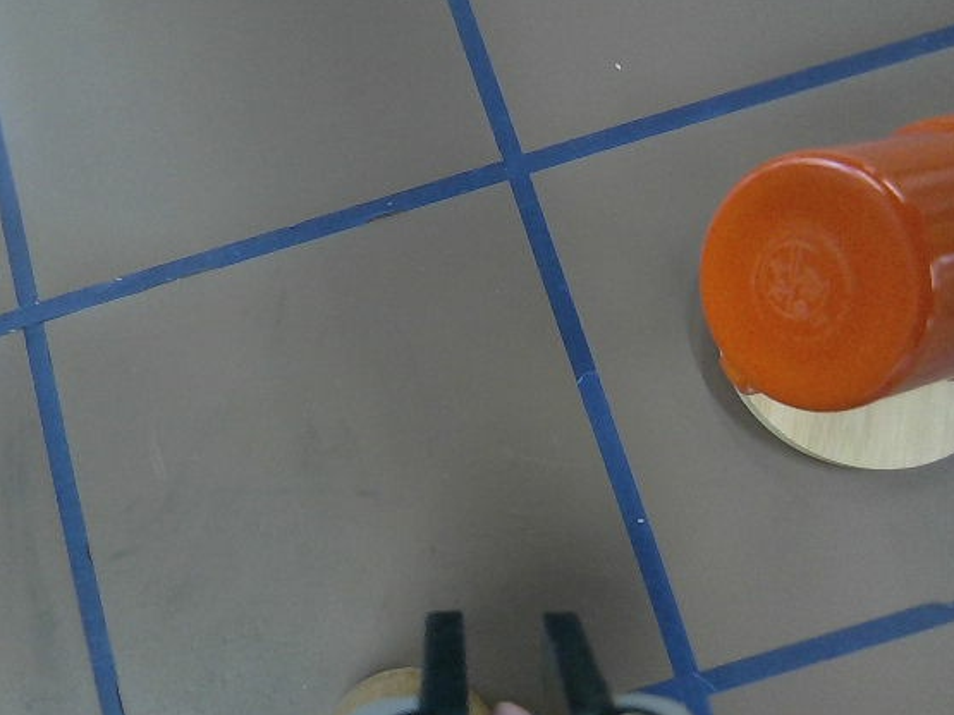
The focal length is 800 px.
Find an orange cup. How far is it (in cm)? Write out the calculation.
Position in the image: (844, 258)
Edge pixels: (844, 146), (844, 408)
Apparent span = 408 - 146 = 262 px
True span ≈ 6.3 cm
Distance from the camera = focal length · true span / apparent span = 800 · 6.3 / 262 = 19.2 cm
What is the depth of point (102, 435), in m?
0.36
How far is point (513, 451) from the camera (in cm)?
35.0
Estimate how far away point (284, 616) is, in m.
0.34
